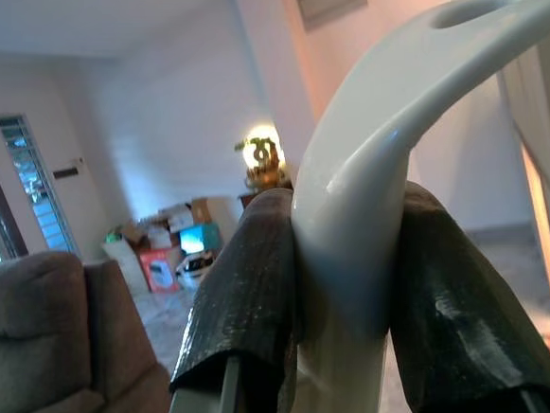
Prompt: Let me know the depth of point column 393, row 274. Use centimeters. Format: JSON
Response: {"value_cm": 7.0}

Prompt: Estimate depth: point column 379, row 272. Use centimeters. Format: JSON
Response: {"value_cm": 6.8}

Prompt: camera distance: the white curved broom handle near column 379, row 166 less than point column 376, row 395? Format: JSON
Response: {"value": true}

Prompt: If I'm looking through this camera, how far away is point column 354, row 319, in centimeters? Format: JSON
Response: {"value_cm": 7.3}

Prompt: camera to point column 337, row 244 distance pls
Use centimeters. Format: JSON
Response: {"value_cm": 6.5}

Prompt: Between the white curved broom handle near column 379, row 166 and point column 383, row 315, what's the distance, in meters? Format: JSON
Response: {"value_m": 0.032}

